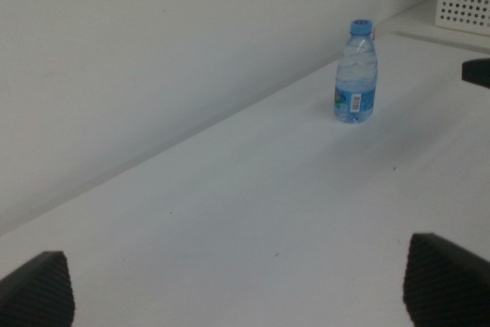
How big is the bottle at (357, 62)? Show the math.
Real size ~ 16.5 cm
Edges: (352, 123), (361, 20)
Apparent size = sqrt((361 - 352)**2 + (123 - 20)**2) = 103 px
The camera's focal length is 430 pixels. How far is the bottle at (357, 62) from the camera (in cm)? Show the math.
Distance from the camera = focal length * real size / apparent size = 430 * 16.5 / 103 = 68.9 cm
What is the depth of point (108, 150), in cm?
71.5
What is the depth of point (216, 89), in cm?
79.7
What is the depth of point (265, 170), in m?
0.65
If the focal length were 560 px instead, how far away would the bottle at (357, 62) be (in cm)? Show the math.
Distance from the camera = focal length * real size / apparent size = 560 * 16.5 / 103 = 89.7 cm
